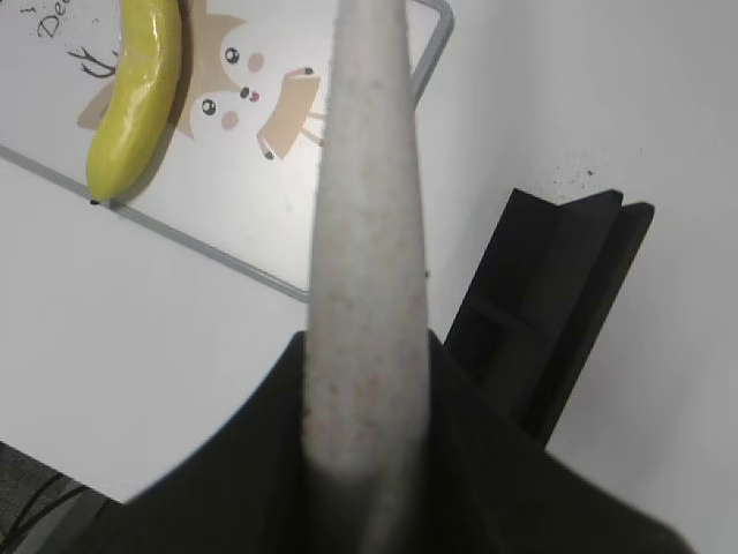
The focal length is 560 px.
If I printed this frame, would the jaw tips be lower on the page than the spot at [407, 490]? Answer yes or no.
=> no
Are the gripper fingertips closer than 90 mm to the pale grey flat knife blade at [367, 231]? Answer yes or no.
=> yes
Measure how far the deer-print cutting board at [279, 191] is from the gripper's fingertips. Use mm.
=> 281 mm
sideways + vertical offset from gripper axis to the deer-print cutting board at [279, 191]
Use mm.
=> left: 54 mm; down: 47 mm
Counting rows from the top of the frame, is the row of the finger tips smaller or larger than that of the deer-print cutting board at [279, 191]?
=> larger
